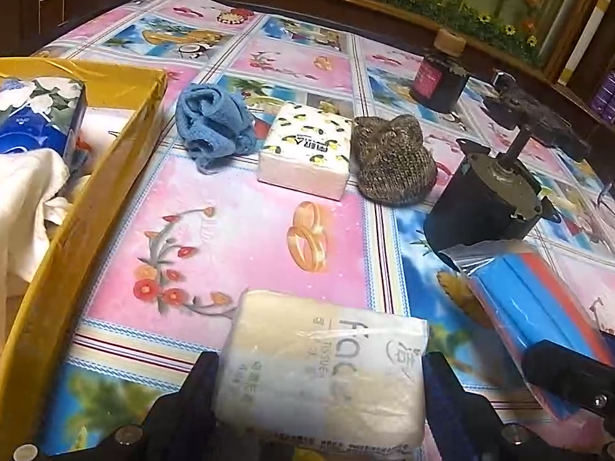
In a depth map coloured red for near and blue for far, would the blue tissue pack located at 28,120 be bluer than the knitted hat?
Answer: No
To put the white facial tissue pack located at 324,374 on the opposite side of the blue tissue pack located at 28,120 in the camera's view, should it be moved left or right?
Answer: Left
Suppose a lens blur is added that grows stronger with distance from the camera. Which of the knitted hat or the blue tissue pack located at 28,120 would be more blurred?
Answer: The knitted hat
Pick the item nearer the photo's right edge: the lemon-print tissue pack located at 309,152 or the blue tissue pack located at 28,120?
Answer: The lemon-print tissue pack
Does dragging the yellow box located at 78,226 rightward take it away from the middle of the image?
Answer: No
